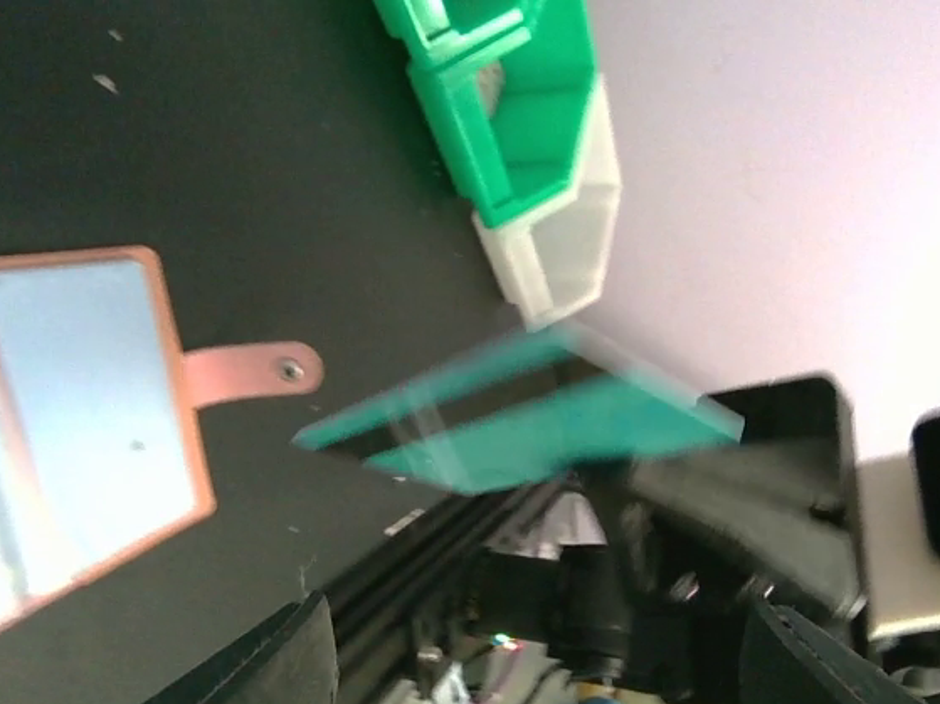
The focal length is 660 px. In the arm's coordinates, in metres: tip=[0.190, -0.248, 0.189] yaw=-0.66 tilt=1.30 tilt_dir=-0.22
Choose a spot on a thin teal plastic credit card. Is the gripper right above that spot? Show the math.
Thin teal plastic credit card: pixel (545, 402)
Spot straight below the gripper: left of the image
Error right in the image ≈ 0.021 m
Error up in the image ≈ 0.033 m
Image right, in the arm's axes = (cos(yaw), sin(yaw)) = (cos(-0.66), sin(-0.66)) = (0.790, -0.613)
Image up, in the arm's axes = (-sin(yaw), cos(yaw)) = (0.613, 0.790)
Move = error right × image right + error up × image up = 0.021 × (0.790, -0.613) + 0.033 × (0.613, 0.790) = (0.037, 0.013) m
Goal = tip + move = (0.190, -0.248) + (0.037, 0.013) = (0.227, -0.235) m
Length of the move = √(0.037² + 0.013²) = 0.039 m
Lined up (within 0.02 m)? 0.039 ≥ 0.02, so no
